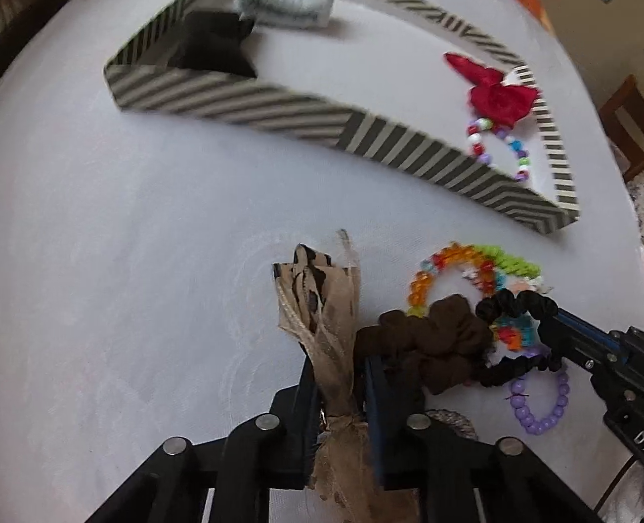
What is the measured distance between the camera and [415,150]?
0.152 meters

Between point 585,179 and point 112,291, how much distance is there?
18.16 inches

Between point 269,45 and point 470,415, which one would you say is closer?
point 470,415

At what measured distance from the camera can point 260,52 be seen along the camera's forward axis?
180 mm

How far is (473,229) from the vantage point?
17.7 centimetres

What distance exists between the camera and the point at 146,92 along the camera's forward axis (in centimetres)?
13.1

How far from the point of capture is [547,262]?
191 millimetres

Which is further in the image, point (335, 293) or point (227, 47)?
point (227, 47)

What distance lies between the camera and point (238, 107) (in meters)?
0.143

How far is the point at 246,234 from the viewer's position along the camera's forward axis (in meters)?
0.142

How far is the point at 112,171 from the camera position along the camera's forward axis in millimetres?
134

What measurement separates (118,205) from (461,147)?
0.224m

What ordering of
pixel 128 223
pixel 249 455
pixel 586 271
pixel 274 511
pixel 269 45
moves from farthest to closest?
pixel 586 271, pixel 269 45, pixel 128 223, pixel 274 511, pixel 249 455

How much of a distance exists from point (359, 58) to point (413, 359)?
0.719ft

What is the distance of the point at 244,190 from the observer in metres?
0.148

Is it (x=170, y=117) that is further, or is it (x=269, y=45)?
(x=269, y=45)

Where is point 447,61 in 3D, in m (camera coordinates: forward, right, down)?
(0.234, 0.117, -0.201)

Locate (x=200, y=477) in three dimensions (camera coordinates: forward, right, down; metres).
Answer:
(0.061, -0.034, 0.056)

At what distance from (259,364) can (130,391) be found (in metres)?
0.064

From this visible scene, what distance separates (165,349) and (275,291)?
57 mm

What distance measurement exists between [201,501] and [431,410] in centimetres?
11.8

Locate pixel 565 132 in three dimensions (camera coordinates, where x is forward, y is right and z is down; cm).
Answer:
(27.8, 31.3, -18.0)

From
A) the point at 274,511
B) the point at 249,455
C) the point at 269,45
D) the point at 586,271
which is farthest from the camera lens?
the point at 586,271
